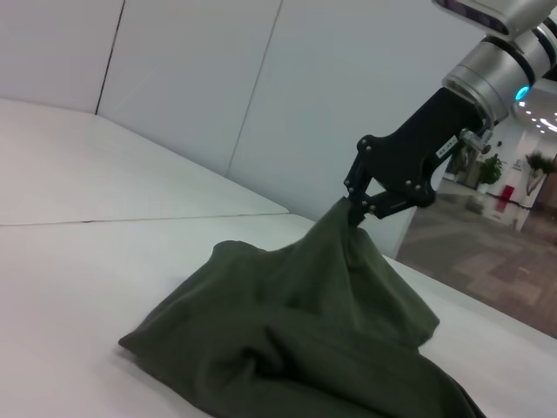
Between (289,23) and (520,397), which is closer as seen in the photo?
(520,397)

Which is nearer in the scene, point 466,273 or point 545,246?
point 466,273

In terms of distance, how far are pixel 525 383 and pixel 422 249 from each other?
4113mm

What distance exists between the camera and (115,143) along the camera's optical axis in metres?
1.050

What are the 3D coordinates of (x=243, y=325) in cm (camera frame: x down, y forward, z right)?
(8.2, 38.4, -2.2)

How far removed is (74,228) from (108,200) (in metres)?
0.131

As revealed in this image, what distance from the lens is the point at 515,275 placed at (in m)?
4.775

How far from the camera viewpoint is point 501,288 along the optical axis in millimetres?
4140

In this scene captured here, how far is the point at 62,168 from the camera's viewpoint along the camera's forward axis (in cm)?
76.2

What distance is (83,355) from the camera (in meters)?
0.356

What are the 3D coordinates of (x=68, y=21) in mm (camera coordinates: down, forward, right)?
(-400, 1120, -428)

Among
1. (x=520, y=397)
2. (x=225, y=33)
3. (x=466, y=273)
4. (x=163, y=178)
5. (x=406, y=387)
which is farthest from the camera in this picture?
(x=466, y=273)

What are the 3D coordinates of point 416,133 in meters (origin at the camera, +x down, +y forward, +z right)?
(-0.065, 0.435, 0.117)

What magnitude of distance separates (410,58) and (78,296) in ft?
2.308

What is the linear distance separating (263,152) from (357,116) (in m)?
0.208

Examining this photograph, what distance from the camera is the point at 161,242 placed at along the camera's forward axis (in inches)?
24.04

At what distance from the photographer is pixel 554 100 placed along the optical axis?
242.70 inches

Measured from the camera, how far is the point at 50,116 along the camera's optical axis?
1.085 metres

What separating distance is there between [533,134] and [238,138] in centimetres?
615.3

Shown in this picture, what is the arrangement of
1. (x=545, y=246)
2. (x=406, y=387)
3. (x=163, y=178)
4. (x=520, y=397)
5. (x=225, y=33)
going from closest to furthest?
(x=406, y=387) < (x=520, y=397) < (x=163, y=178) < (x=225, y=33) < (x=545, y=246)

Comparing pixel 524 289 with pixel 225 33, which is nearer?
pixel 225 33

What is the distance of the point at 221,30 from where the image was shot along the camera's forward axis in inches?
43.09

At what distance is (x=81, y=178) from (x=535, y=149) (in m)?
6.546
